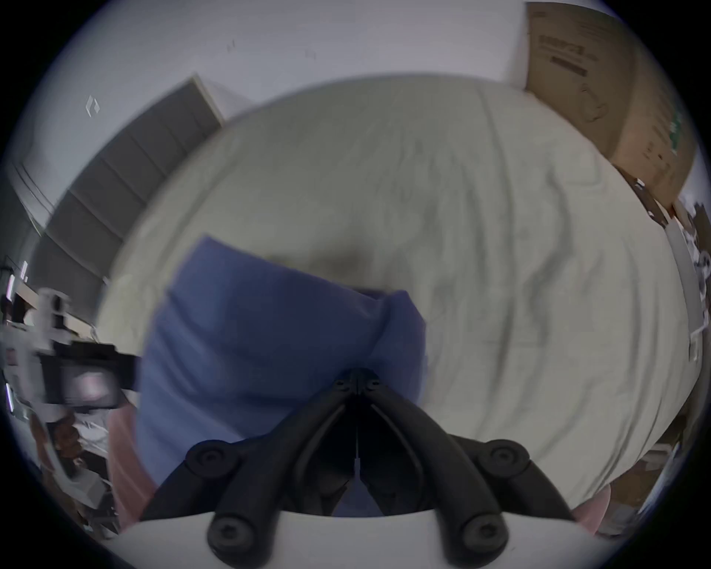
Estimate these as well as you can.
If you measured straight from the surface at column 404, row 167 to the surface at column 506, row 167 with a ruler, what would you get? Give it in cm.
roughly 13.3 centimeters
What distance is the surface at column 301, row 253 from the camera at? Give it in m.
Close to 0.185 meters.
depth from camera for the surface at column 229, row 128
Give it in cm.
56.0 centimeters.
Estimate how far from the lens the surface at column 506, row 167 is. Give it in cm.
Depth: 19.0 centimeters.
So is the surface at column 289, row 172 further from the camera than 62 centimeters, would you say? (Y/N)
N.
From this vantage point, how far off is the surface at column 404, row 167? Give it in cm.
The camera is 21.4 centimeters from the surface at column 404, row 167.
